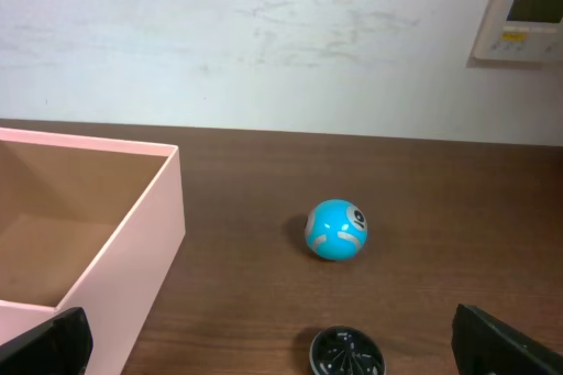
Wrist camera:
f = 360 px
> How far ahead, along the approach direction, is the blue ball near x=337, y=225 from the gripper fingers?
21.4 cm
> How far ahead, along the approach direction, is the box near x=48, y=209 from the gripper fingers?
27.0 cm
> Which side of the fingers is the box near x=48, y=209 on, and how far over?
23.3 cm left
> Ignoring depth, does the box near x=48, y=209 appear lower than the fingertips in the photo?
no
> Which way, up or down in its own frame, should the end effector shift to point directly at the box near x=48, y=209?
down
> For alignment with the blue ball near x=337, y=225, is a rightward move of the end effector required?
yes
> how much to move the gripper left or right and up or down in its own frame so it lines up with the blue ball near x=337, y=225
6.7 cm right and 8.9 cm down
